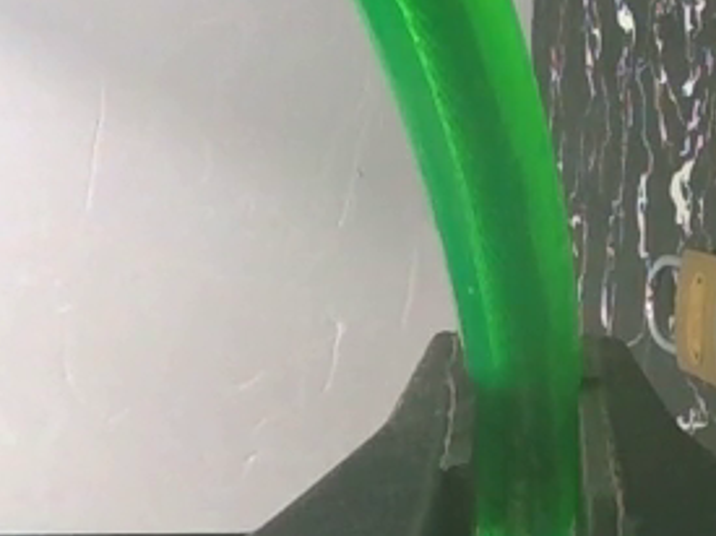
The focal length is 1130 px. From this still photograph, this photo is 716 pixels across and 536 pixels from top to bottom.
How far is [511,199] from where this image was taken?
0.114 m

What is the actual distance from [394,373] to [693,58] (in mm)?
405

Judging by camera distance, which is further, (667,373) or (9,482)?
(9,482)

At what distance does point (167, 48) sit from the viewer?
0.879m

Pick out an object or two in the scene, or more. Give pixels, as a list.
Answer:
- green cable [454, 45]

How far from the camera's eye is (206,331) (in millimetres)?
894

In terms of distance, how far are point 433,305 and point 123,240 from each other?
0.797 feet

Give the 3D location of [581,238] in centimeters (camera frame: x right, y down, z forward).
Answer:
(15.7, -2.1, 77.3)

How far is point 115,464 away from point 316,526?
2.718ft

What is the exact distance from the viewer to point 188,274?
0.890 m

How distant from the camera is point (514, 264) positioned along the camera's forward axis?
11.7cm

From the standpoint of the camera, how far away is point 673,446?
3.91 inches

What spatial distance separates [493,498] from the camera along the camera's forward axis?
0.126 meters

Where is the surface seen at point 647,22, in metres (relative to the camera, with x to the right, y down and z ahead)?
(0.176, -0.150, 0.665)

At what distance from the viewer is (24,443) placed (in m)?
0.874

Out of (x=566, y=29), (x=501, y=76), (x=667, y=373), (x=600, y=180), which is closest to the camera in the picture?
(x=501, y=76)

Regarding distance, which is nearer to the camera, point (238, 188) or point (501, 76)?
point (501, 76)

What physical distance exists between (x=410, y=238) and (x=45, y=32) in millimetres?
311
